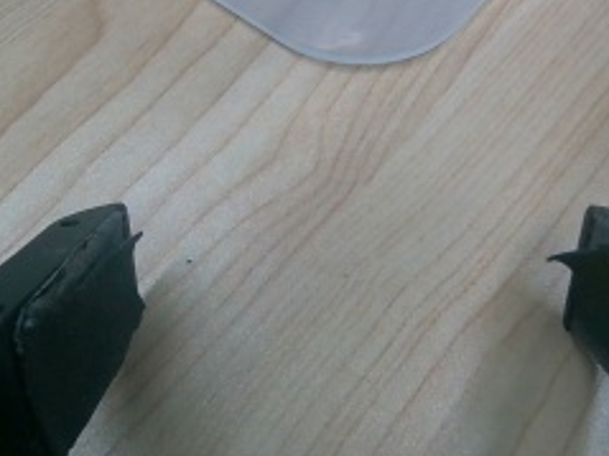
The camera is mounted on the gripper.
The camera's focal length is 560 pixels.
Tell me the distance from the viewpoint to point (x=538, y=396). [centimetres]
about 9.5 centimetres
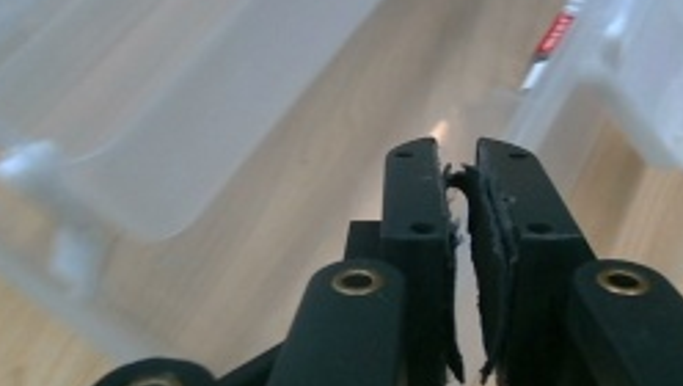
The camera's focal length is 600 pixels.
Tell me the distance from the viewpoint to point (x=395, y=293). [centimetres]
about 7.4 centimetres
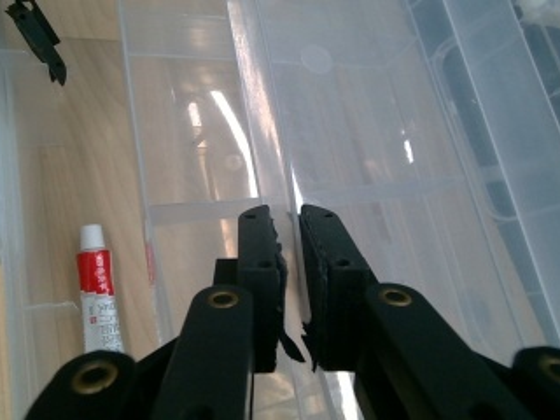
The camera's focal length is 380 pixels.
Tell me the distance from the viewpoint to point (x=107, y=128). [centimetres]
about 28.1 centimetres
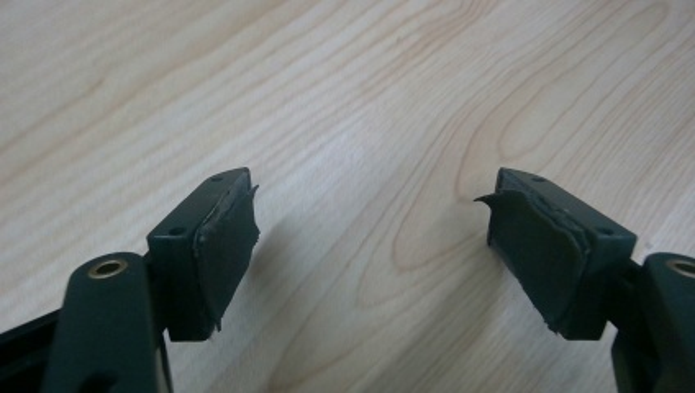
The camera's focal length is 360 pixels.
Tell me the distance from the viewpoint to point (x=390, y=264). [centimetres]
about 10.5 centimetres
